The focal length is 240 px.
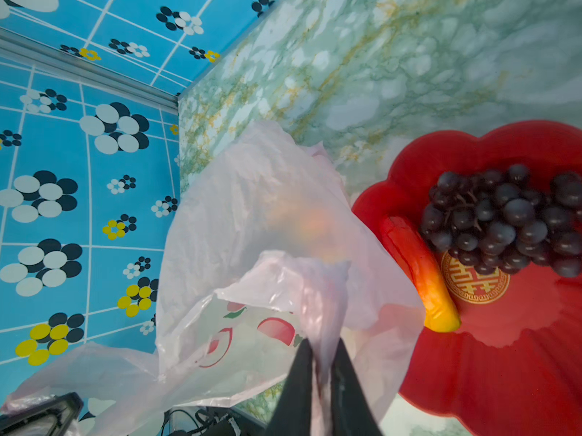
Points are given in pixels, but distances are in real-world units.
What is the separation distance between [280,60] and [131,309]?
2.178 ft

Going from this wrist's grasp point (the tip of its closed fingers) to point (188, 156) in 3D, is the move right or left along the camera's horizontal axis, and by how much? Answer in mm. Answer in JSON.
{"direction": "left", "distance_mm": 270}

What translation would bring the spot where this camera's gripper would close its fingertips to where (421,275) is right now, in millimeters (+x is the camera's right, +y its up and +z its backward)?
(117, -3, -130)

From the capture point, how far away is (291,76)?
0.416 m

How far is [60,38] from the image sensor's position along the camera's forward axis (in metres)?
0.590

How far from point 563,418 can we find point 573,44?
28.6 centimetres

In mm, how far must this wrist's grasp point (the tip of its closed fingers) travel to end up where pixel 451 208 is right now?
181

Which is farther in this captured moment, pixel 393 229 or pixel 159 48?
pixel 159 48

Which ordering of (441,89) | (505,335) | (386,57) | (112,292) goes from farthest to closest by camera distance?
(112,292) > (386,57) > (441,89) > (505,335)

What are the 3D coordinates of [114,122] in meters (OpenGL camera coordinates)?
(-0.470, 0.239, -0.697)

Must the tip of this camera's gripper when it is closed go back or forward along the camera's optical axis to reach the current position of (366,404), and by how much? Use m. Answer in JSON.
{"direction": "back", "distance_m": 0.039}

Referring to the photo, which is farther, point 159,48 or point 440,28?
point 159,48

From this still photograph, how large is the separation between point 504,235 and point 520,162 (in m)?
0.065

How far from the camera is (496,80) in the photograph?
22.5cm

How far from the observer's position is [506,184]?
6.67 inches

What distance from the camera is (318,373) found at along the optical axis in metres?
0.074

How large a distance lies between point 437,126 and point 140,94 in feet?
2.592

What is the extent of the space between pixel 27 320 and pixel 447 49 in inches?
33.52

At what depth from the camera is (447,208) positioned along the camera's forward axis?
20.5cm

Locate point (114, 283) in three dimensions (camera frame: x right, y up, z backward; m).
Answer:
(-0.435, -0.153, -0.655)

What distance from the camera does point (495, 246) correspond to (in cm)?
17.5

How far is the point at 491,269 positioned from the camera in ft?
0.683

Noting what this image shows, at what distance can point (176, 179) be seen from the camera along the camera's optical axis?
791 mm

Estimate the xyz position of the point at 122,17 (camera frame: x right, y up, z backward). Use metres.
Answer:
(-0.349, 0.390, -0.537)

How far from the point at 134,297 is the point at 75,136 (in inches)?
15.61

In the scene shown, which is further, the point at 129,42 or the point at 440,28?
the point at 129,42

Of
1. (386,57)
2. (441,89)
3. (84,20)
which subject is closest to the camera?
(441,89)
